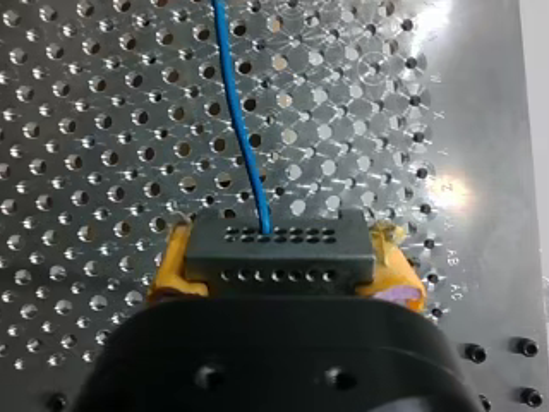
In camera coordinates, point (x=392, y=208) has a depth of 30 cm.
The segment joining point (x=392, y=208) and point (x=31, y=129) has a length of 21 cm.
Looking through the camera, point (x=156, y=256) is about 30 cm away.
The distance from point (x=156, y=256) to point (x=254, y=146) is 9 cm.
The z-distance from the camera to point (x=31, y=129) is 30 cm.
